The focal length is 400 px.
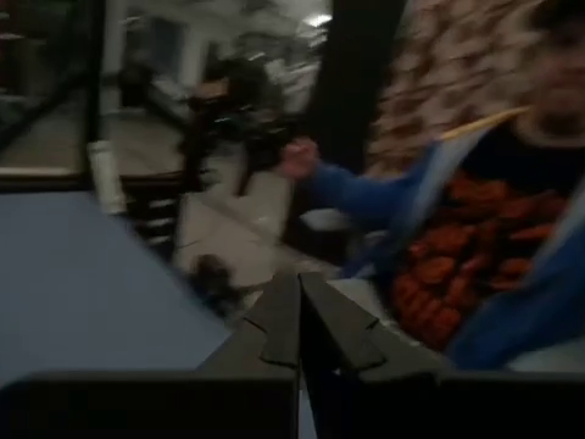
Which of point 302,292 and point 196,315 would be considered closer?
point 302,292

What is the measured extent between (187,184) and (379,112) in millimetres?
1673

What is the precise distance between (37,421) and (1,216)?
689 millimetres

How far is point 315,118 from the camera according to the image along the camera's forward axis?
100.77 inches

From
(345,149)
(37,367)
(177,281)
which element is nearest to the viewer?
(37,367)

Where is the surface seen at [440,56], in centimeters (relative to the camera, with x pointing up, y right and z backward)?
(85.4, 77.2, -212.0)

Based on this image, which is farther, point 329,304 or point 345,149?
point 345,149

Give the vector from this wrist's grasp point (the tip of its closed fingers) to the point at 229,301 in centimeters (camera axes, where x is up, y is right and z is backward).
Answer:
(-8.1, -8.1, -37.2)

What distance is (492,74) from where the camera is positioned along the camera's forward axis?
2004mm

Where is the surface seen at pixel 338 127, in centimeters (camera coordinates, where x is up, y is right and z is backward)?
(56.7, 27.6, -246.0)

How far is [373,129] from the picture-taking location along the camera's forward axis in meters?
2.354

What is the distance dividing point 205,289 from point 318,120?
7.203ft

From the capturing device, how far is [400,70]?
2232mm

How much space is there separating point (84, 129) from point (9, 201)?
0.613ft

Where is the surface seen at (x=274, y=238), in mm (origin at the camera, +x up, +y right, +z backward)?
(-155, -151, -3233)

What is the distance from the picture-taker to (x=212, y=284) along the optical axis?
481mm

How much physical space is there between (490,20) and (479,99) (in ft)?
1.218

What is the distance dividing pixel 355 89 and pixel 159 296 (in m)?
2.159

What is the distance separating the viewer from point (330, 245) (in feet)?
9.305

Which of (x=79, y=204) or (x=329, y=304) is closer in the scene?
(x=329, y=304)

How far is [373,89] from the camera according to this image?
2314 millimetres

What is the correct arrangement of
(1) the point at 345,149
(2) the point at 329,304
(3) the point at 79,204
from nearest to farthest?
(2) the point at 329,304 → (3) the point at 79,204 → (1) the point at 345,149

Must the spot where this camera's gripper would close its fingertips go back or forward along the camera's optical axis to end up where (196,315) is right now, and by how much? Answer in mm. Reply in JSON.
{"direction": "forward", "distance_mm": 348}

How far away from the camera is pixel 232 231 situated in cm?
316.4

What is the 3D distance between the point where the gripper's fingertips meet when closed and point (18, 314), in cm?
40.5

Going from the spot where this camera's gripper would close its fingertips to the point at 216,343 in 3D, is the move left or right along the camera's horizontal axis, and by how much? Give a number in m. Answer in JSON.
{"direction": "left", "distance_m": 0.085}

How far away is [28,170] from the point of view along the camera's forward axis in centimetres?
74.3
